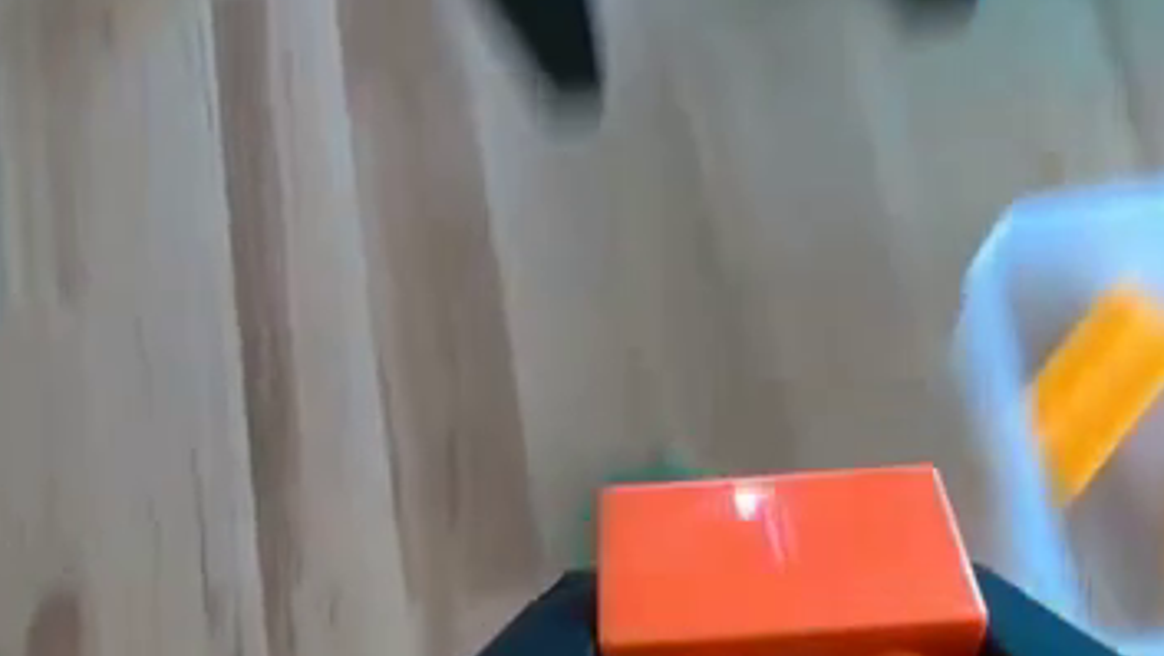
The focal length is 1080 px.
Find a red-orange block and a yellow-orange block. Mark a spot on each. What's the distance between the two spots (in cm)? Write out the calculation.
Red-orange block: at (793, 621), depth ~ 8.7 cm
Yellow-orange block: at (1122, 351), depth ~ 32.9 cm
Difference in the image plane ~ 13.7 cm
Depth difference = 32.9 - 8.7 = 24.2 cm
Distance = sqrt(difference in the image plane**2 + depth difference**2) = sqrt(13.7**2 + 24.2**2) = 27.8 cm
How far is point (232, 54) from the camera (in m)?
0.374
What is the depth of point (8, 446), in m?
0.343
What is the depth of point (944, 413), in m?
0.349
